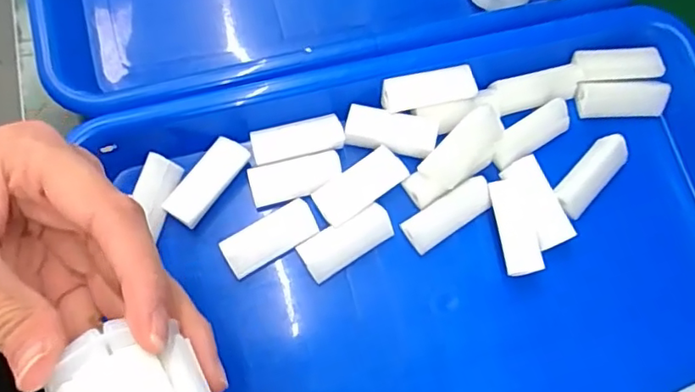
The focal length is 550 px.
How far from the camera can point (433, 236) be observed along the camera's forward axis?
0.273 meters

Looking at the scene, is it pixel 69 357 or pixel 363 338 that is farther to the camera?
pixel 363 338

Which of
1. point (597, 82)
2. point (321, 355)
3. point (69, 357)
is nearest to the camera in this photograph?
point (69, 357)

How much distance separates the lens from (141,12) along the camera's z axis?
309 millimetres

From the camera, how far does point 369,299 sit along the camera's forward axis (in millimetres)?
269

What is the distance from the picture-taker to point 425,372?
0.263 metres

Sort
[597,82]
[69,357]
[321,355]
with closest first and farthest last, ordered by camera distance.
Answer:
[69,357], [321,355], [597,82]

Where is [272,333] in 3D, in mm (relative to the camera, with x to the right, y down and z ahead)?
(-35, 65, 261)

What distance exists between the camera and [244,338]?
260 millimetres

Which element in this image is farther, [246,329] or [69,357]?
[246,329]

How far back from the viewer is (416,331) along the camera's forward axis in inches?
10.51

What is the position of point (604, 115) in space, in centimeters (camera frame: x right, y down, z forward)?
(13.9, -4.3, 30.0)

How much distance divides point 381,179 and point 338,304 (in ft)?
0.211

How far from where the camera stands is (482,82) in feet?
0.962

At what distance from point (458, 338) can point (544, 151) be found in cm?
10.9

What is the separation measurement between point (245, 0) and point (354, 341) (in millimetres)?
196

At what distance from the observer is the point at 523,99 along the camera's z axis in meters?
0.295

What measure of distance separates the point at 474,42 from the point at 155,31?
0.567 ft

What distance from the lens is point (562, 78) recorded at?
29.4 centimetres

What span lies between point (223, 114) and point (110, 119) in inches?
2.03

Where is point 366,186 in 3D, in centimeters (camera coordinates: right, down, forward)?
(0.9, -0.5, 27.2)

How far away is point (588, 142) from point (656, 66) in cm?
5.4

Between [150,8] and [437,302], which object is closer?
[437,302]
